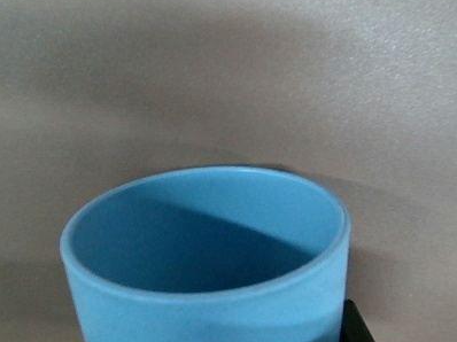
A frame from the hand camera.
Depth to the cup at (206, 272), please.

The camera is 15.8 centimeters from the cup at (206, 272).

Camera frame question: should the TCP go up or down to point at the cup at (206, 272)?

Head up to aim at the cup at (206, 272).

